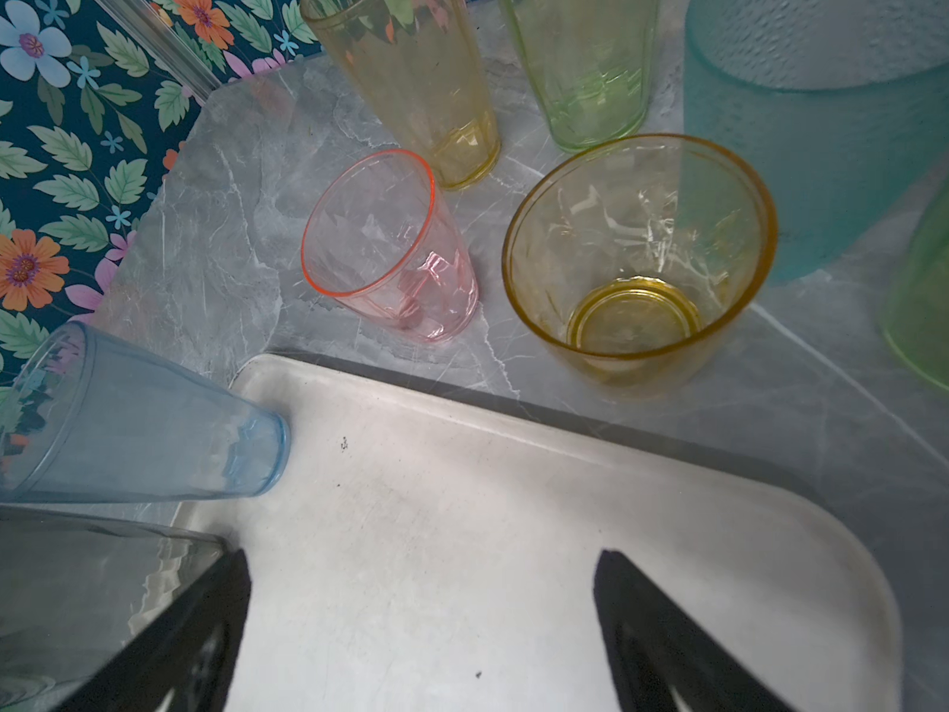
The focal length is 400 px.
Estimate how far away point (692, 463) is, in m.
0.181
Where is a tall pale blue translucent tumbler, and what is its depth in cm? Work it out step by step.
Position in the image: (112, 426)
Endpoints: (136, 347), (136, 501)
Size in the image = 501 − 347 = 154 px
Physical size ≈ 7.9 cm
Depth = focal length × physical size ÷ size in the image = 400 × 7.9 ÷ 154 = 20.5 cm
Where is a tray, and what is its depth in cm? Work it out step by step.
Position in the image: (437, 520)
Endpoints: (215, 533), (849, 533)
Size in the image = 849 − 215 = 634 px
Physical size ≈ 34.9 cm
Depth = focal length × physical size ÷ size in the image = 400 × 34.9 ÷ 634 = 22.0 cm
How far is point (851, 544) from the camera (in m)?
0.140
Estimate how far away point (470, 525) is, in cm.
21.4
